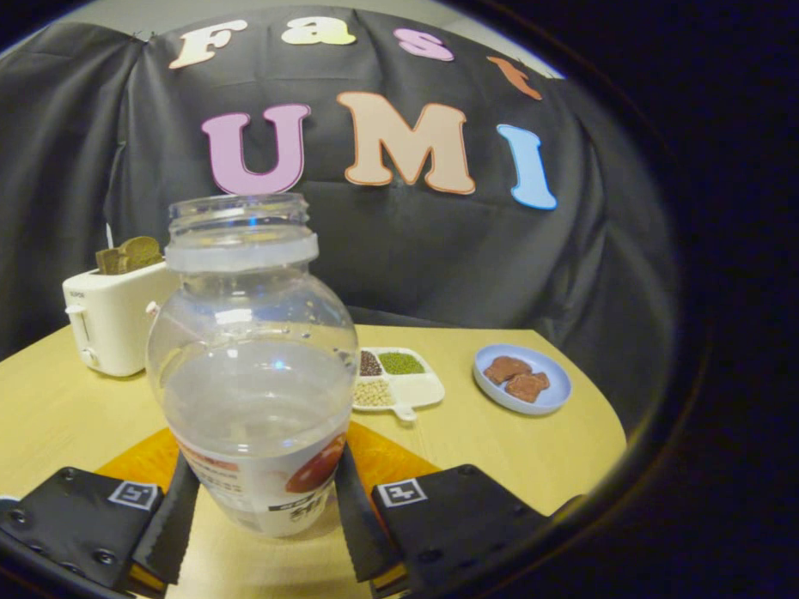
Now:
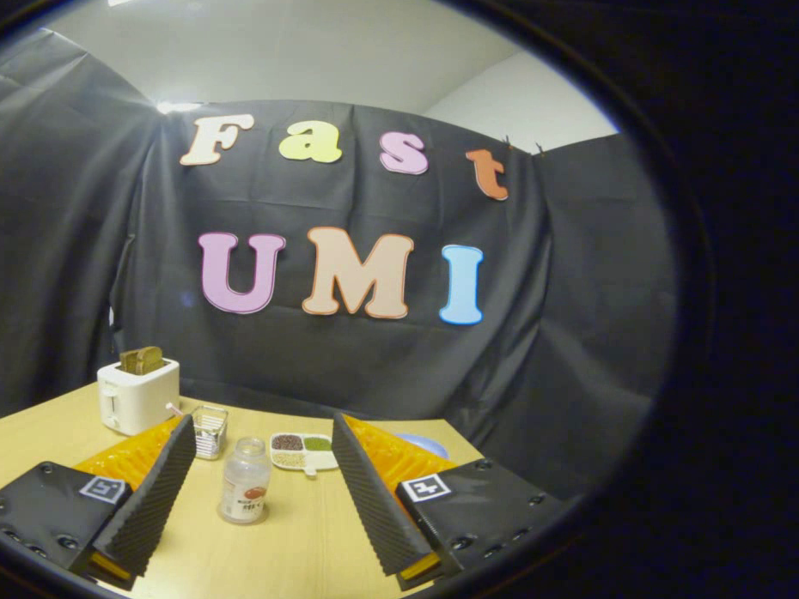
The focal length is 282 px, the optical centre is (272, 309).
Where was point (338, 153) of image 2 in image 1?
[351, 37]
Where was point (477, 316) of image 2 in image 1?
[551, 202]
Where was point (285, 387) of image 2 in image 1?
[334, 290]
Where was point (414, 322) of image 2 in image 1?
[485, 200]
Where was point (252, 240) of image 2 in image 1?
[267, 113]
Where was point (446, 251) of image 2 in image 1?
[501, 129]
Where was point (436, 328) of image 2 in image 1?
[512, 210]
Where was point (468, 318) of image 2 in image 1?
[544, 203]
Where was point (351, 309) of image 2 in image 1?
[409, 179]
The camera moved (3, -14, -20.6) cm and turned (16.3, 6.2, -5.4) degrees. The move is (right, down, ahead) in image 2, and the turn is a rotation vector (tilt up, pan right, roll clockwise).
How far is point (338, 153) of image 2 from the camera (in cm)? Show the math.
Match in image 1: (351, 37)
Lens distortion: too large to triangulate
Depth by eye ≈ 88.1 cm
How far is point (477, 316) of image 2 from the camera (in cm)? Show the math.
Match in image 1: (551, 202)
Lens distortion: too large to triangulate
Depth by eye ≈ 72.4 cm
